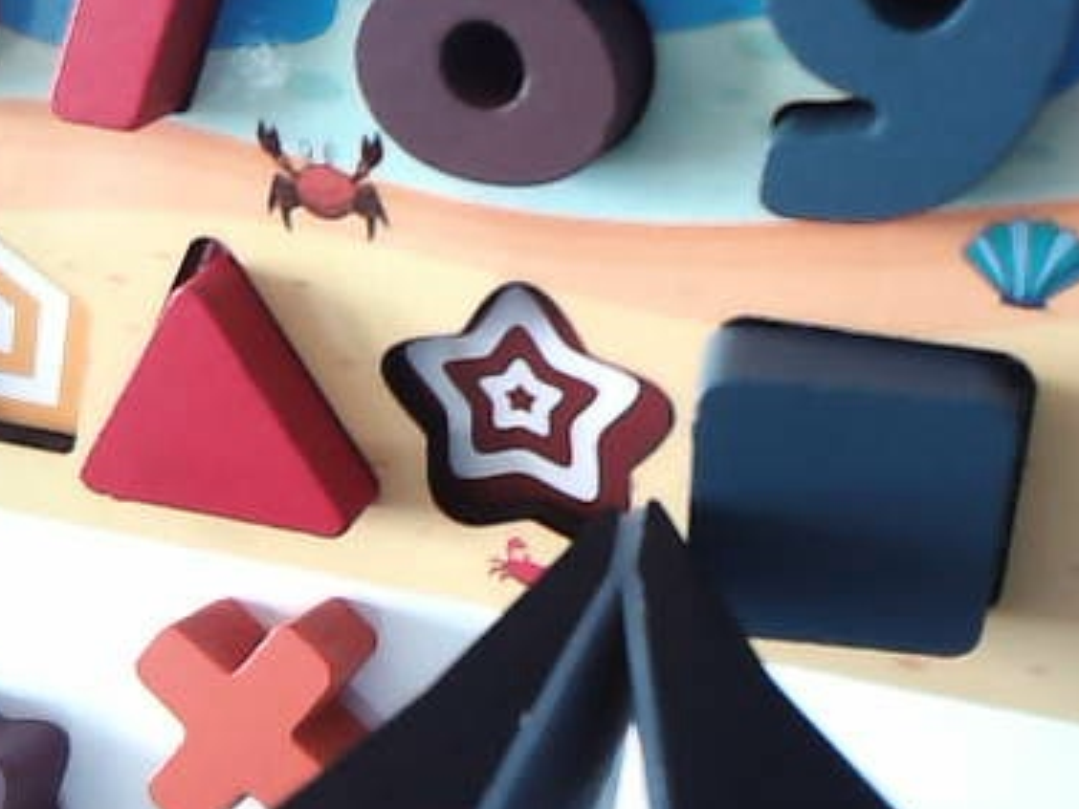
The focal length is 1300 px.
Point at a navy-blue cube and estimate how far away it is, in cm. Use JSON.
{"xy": [853, 454], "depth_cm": 14.9}
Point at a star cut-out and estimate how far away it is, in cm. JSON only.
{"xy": [555, 463], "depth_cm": 17.5}
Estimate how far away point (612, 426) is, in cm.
17.1
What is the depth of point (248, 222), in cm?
17.0
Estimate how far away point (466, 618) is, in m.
0.195
